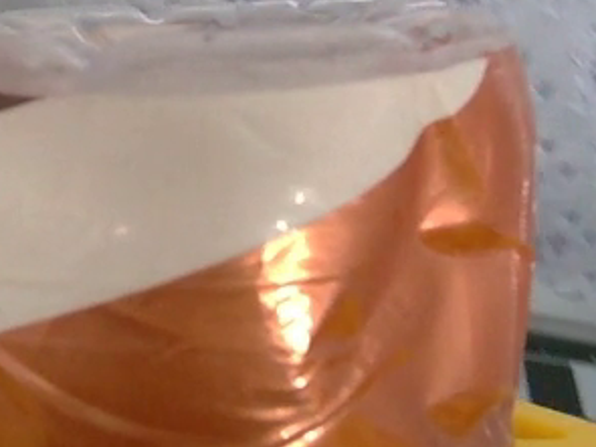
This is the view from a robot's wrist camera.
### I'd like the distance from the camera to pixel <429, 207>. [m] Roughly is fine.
0.07 m

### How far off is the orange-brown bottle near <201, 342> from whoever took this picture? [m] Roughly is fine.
0.06 m

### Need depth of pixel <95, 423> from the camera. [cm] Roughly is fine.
6 cm

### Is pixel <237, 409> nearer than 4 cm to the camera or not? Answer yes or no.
No

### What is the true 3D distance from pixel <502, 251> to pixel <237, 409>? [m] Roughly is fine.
0.03 m

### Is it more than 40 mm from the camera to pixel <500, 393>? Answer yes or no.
Yes

